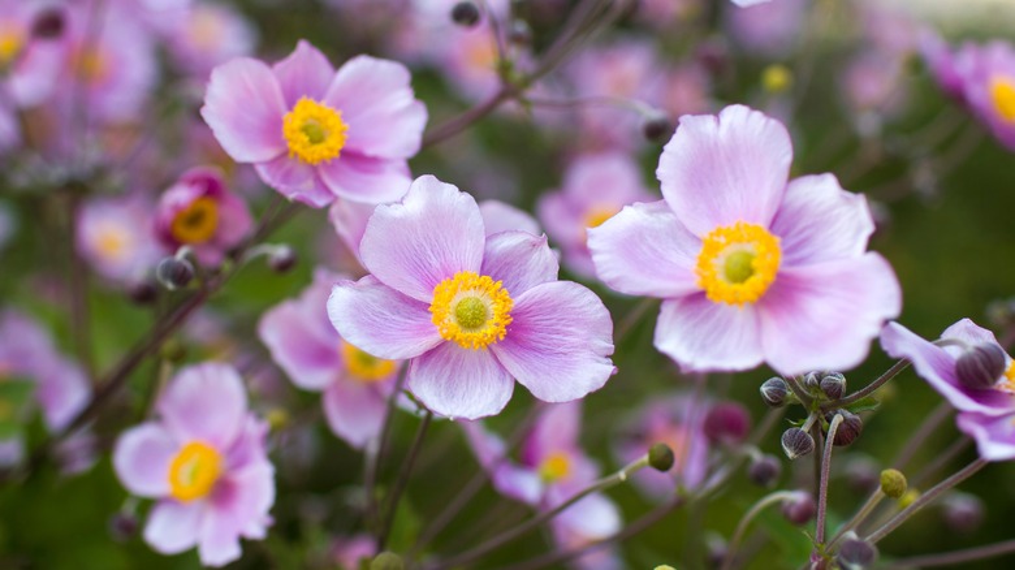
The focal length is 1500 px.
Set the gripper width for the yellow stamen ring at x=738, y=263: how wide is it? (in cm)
Approx. 1.8 cm.
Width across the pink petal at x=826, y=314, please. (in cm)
Approx. 2.9 cm.
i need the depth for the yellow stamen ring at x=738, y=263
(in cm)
Approx. 31.5 cm.
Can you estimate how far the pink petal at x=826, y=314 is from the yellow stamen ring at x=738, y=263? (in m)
Approx. 0.024 m.
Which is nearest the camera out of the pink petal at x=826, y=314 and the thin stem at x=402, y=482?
The pink petal.
